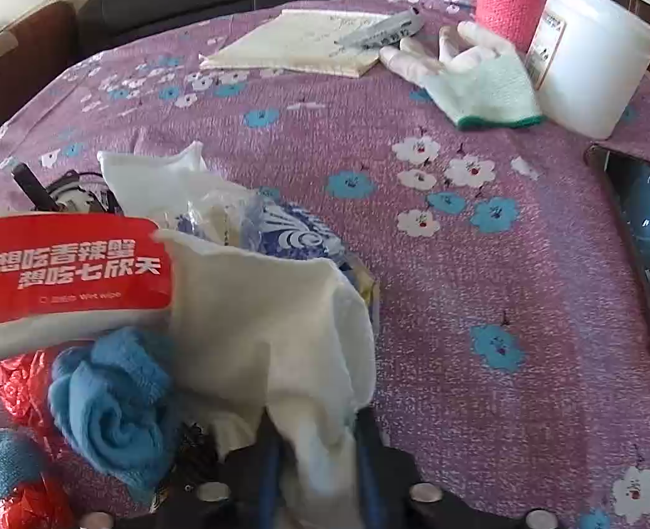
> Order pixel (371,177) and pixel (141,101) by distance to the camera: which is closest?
pixel (371,177)
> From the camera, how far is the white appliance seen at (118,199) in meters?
white appliance not visible
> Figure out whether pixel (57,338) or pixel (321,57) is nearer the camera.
pixel (57,338)
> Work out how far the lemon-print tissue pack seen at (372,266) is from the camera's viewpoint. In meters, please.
no lemon-print tissue pack in view
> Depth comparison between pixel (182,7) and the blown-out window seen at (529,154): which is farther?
not in the image
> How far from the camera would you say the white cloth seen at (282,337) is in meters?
0.099 m
